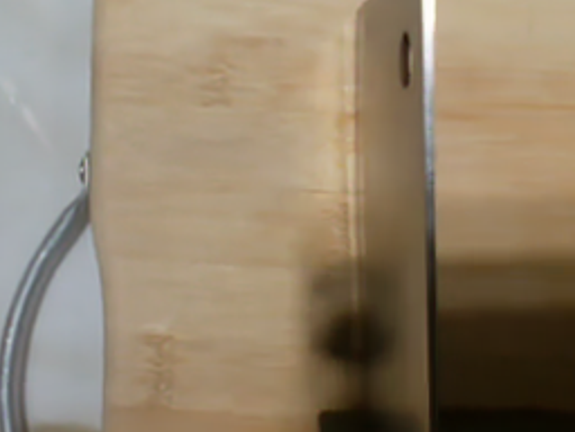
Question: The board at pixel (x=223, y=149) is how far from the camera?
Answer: 26.1 cm

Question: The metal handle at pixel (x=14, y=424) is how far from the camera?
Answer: 28.1 cm

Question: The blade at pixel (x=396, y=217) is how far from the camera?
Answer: 19.1 cm

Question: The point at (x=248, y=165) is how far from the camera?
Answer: 26.1 cm

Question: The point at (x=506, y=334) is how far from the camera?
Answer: 26.3 cm

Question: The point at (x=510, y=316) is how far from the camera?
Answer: 26.3 cm

